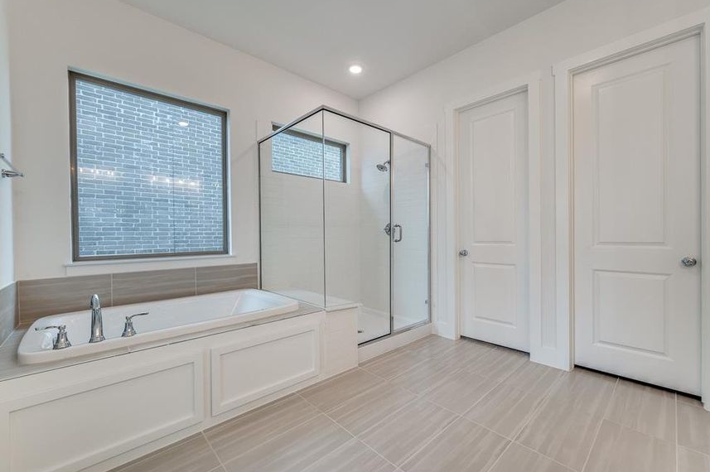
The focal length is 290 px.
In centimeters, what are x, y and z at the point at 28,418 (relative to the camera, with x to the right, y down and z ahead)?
(-129, 73, 119)

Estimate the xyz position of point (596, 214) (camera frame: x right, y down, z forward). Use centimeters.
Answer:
(178, -15, 213)

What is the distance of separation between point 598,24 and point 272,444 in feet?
11.1

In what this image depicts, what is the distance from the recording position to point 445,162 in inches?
116

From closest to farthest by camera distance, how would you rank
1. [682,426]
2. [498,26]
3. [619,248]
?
[682,426] → [619,248] → [498,26]

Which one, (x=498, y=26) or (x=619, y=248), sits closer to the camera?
(x=619, y=248)

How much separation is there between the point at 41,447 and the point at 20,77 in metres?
2.13

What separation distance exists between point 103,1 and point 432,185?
3.01 m

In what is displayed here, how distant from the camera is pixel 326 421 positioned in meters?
1.66

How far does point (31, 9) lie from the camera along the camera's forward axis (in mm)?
1924

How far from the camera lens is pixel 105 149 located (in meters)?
2.23

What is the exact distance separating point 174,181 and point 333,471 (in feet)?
7.97

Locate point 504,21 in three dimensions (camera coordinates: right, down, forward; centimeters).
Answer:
(125, -179, 244)

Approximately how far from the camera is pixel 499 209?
263 cm

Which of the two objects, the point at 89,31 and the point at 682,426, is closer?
the point at 682,426

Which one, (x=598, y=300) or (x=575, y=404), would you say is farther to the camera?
(x=598, y=300)

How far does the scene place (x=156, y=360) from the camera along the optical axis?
4.86 feet

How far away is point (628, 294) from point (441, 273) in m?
1.42

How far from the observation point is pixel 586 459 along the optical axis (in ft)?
4.32

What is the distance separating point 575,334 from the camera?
221 centimetres

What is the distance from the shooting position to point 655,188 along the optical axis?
6.21 ft

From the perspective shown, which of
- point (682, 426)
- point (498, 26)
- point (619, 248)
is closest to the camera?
point (682, 426)

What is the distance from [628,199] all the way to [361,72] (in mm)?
2651
